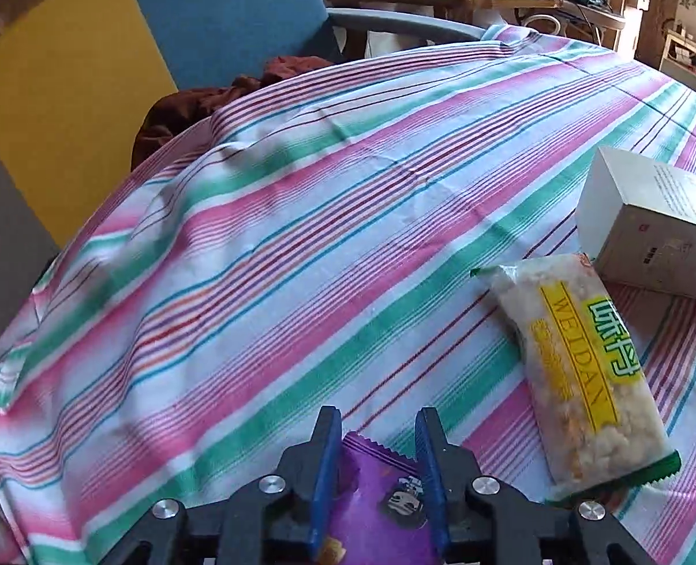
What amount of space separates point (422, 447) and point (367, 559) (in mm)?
38

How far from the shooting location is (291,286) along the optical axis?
171 millimetres

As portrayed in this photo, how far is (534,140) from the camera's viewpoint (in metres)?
0.22

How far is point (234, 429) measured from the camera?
0.13m

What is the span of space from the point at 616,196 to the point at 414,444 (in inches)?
5.24

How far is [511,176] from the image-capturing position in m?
0.20

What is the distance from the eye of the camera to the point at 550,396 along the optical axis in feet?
0.33

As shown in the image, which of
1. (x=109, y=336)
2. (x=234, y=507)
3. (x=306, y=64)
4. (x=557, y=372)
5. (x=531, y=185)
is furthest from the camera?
(x=306, y=64)

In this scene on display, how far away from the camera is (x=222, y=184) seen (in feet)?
0.67

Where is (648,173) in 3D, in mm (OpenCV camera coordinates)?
(142, -59, 119)

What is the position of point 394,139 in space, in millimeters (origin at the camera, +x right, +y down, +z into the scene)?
(31, -101, 234)

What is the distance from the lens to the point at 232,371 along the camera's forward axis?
0.483ft

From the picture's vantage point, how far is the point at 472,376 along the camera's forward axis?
0.427 ft

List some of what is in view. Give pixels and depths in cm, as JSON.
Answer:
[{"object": "dark red cloth", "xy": [217, 100], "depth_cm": 39.1}, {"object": "purple snack packet", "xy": [373, 532], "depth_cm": 8.3}, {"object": "cream box", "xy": [662, 226], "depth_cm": 10.7}, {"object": "yellow-and-green snack bag", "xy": [581, 376], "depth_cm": 9.9}, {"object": "striped tablecloth", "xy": [321, 244], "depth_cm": 18.5}]

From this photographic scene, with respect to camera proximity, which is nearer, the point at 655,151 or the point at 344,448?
the point at 344,448

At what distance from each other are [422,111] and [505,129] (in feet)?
0.22

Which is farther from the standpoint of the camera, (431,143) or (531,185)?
(431,143)

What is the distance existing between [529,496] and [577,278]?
8.7 centimetres
